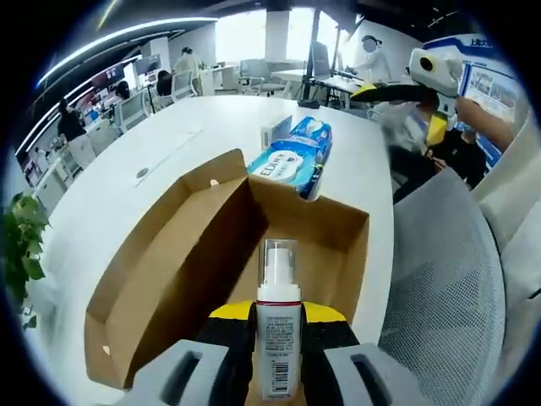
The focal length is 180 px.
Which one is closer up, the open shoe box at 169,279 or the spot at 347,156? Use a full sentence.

Depth-wise, of the open shoe box at 169,279 and the spot at 347,156, the nearer is the open shoe box at 169,279.

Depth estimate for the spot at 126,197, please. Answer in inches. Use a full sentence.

The camera sees the spot at 126,197 at a depth of 12.2 in.

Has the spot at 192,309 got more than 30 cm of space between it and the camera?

no

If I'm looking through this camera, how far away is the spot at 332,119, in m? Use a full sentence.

The distance between the lens and the spot at 332,119 is 0.572 m.

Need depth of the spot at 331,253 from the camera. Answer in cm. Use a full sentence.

In camera coordinates, the spot at 331,253 has a depth of 24.8 cm.

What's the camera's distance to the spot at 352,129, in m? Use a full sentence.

The z-distance from the camera to the spot at 352,129 is 0.529 m.

